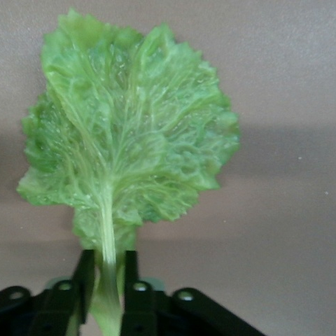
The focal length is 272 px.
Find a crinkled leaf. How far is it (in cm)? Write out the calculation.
Location: (124, 140)
Opposite edges: (30, 109), (184, 213)
Span in pixels = √((184 - 30)² + (213 - 109)²) = 186 px
True span ≈ 10.3 cm
Distance = focal length × true span / span in pixels = 272 × 10.3 / 186 = 15.1 cm
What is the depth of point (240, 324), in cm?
9.4
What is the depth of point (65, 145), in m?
0.144
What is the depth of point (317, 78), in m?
0.149
